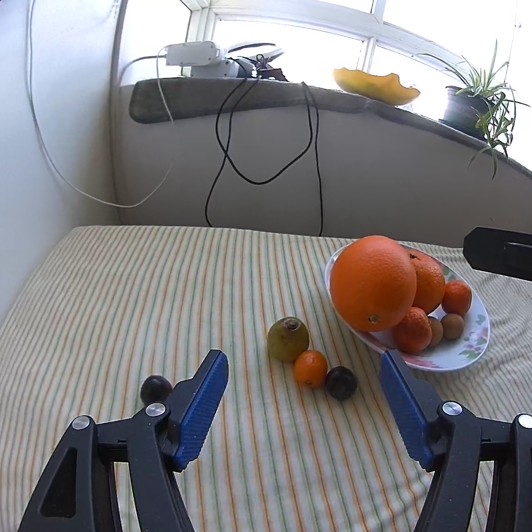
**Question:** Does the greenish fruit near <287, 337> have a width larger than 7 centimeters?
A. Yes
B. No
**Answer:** B

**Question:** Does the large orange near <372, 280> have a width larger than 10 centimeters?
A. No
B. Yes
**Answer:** A

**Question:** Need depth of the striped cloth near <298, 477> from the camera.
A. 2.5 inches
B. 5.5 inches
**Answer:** B

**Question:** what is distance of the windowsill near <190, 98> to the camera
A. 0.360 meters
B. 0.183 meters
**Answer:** A

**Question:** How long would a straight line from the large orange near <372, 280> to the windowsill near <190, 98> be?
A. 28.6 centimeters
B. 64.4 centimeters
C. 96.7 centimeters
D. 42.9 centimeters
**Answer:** D

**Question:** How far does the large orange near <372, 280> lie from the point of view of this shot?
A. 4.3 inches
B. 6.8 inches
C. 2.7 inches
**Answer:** B

